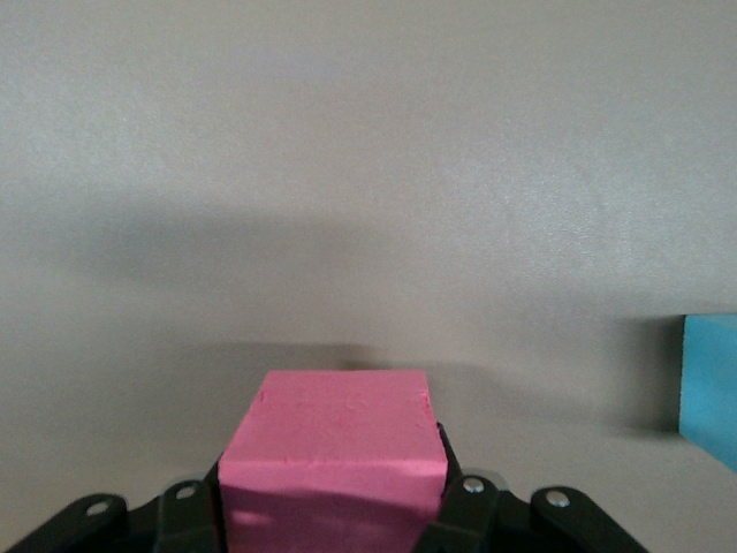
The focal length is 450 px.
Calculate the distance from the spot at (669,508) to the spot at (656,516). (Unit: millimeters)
7mm or so.
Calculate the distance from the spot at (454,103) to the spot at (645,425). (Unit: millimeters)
180mm or so.
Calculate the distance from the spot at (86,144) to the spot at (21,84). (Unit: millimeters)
40mm or so.
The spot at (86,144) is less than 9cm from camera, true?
no
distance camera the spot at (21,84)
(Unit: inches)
I'd estimate 8.1in.
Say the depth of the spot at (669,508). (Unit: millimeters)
About 220mm.
